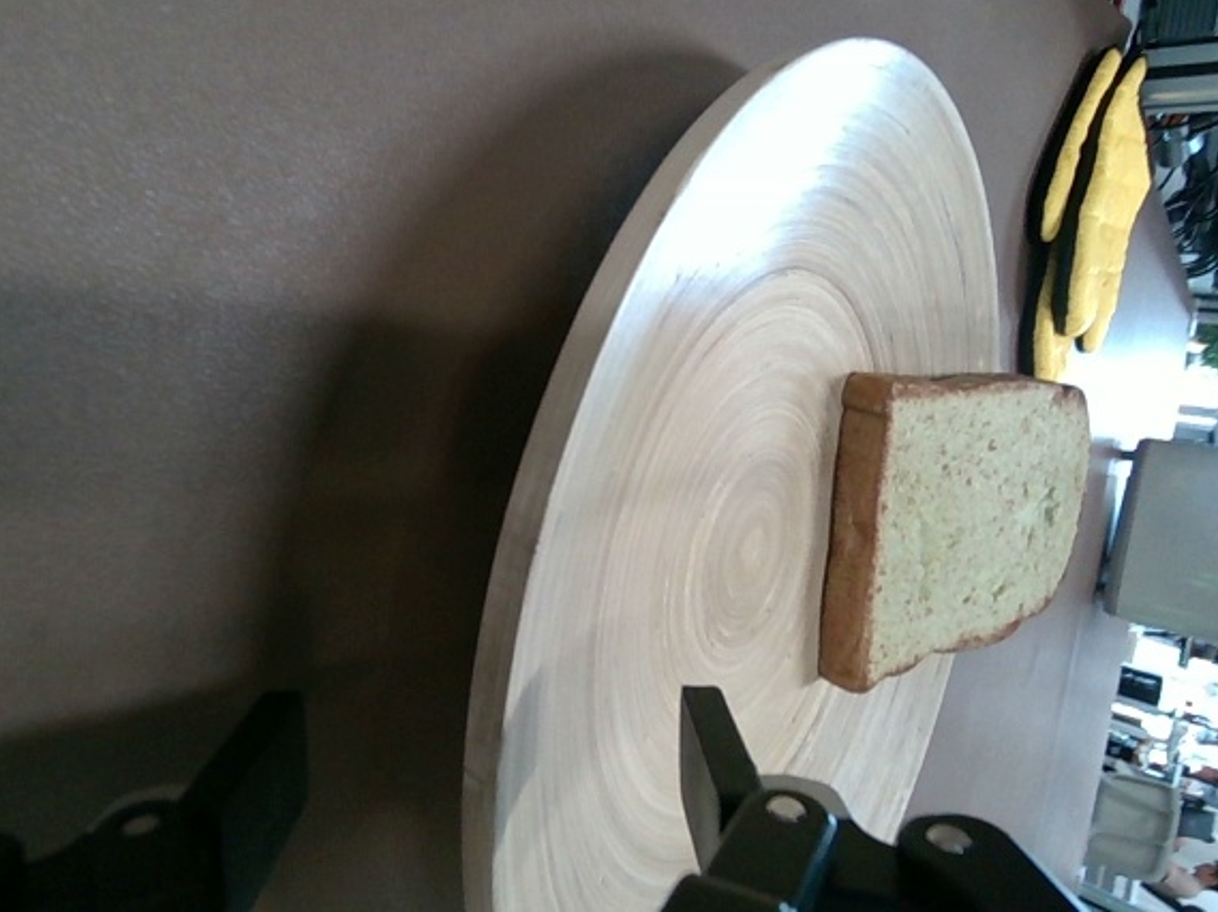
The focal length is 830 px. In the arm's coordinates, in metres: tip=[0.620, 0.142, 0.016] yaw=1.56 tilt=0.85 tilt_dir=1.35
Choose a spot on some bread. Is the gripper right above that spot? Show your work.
Bread: at (960, 514)
Spot straight below the gripper: (420, 679)
Gap right in the picture: about 0.225 m
Gap up in the picture: about -0.020 m, ignoring height (the point only appears above the landing spot because of the viewpoint)
Picture right, in the arm's axes = (cos(yaw), sin(yaw)) = (cos(1.56), sin(1.56)) = (0.011, 1.000)
Picture up, in the arm's axes = (-sin(yaw), cos(yaw)) = (-1.000, 0.011)
Move = gap right * picture right + gap up * picture up = 0.225 * (0.011, 1.000) + (-0.020) * (-1.000, 0.011) = (0.022, 0.225) m
Target = tip + move = (0.620, 0.142) + (0.022, 0.225) = (0.642, 0.367) m
Length of the move = sqrt(0.022^2 + 0.225^2) = 0.226 m
Lined up (within 0.02 m)? 0.226 >= 0.02, so no
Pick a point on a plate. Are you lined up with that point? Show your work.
Plate: at (711, 420)
Spot straight below the gripper: (420, 679)
Gap right in the picture: about 0.096 m
Gap up in the picture: about 0.040 m
Picture right, in the arm's axes = (cos(yaw), sin(yaw)) = (cos(1.56), sin(1.56)) = (0.011, 1.000)
Picture up, in the arm's axes = (-sin(yaw), cos(yaw)) = (-1.000, 0.011)
Move = gap right * picture right + gap up * picture up = 0.096 * (0.011, 1.000) + 0.040 * (-1.000, 0.011) = (-0.039, 0.096) m
Target = tip + move = (0.620, 0.142) + (-0.039, 0.096) = (0.581, 0.238) m
Length of the move = sqrt((-0.039)^2 + 0.096^2) = 0.104 m
Lined up (within 0.02 m)? 0.104 >= 0.02, so no
